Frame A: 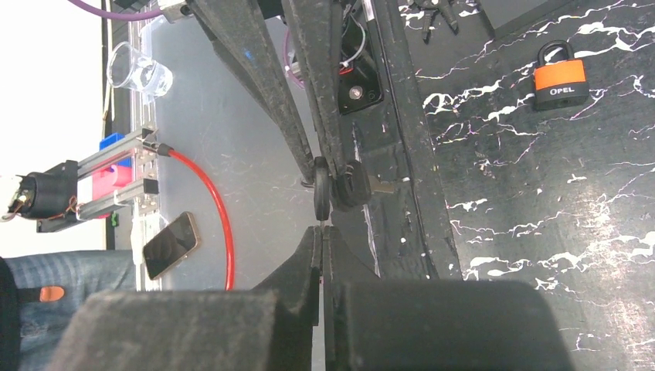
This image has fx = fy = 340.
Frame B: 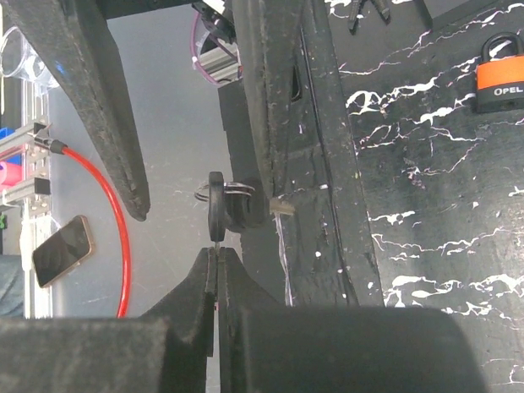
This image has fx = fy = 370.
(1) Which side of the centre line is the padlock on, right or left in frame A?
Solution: right
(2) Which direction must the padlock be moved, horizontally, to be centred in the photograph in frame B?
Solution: left
